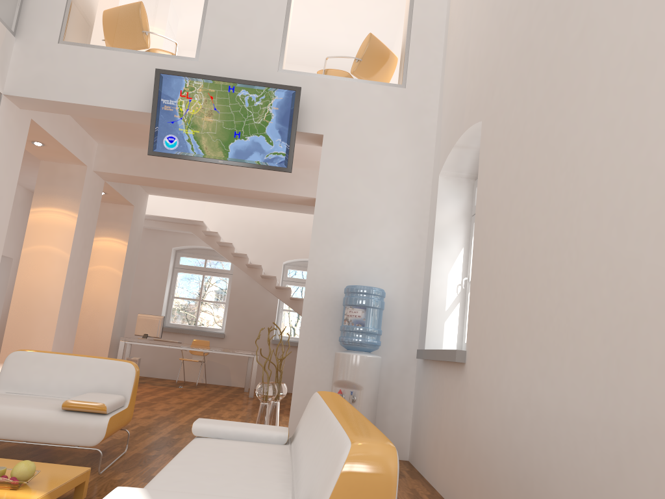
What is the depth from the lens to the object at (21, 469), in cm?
261.3
